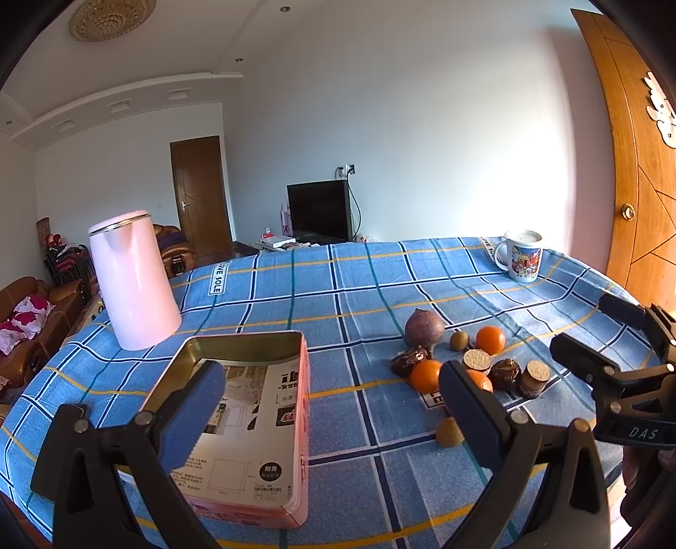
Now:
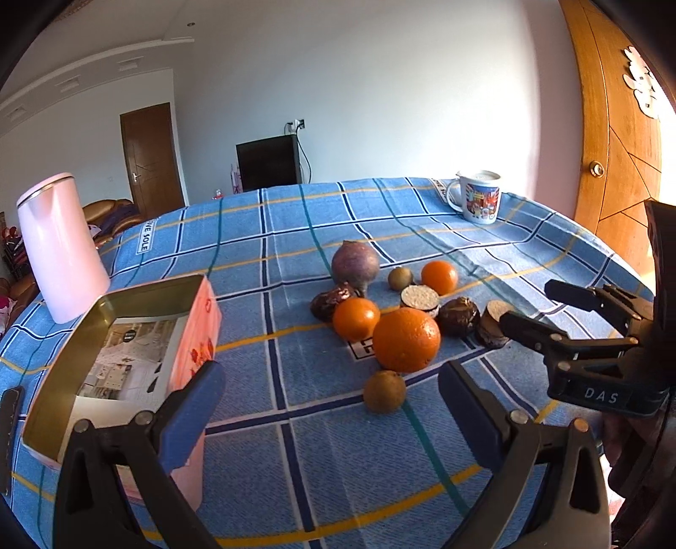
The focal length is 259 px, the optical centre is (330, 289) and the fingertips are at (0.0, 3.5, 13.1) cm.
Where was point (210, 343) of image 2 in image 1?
[308, 391]
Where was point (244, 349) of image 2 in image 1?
[337, 398]
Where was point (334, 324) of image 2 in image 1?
[412, 380]
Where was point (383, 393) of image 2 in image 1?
[450, 433]
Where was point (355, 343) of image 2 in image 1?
[426, 394]
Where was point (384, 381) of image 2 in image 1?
[451, 424]
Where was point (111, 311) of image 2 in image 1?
[198, 351]
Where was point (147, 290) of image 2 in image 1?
[240, 339]
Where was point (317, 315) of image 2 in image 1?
[396, 371]
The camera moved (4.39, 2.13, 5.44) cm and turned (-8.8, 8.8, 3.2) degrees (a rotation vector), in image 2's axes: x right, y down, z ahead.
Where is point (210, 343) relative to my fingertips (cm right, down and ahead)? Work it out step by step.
Match in image 1: (308, 391)
Lens distortion: too large to triangulate
Estimated depth ~ 19.2 cm
Right of the camera ~ -9.9 cm
Down from the camera ~ 4.4 cm
From the fingertips = (right, down, depth) - fingertips = (-9.9, 4.4, 19.2) - (0.0, 3.5, 13.1) = (-9.9, 0.9, 6.1) cm
Is that point where the fingertips would close? no
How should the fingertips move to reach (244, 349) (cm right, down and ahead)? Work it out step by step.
Match in image 1: (337, 398)
Lens distortion: too large to triangulate
Estimated depth ~ 20.0 cm
Right of the camera ~ -7.0 cm
Down from the camera ~ 5.0 cm
From the fingertips = (right, down, depth) - fingertips = (-7.0, 5.0, 20.0) - (0.0, 3.5, 13.1) = (-7.0, 1.5, 6.9) cm
Is that point where the fingertips would close? no
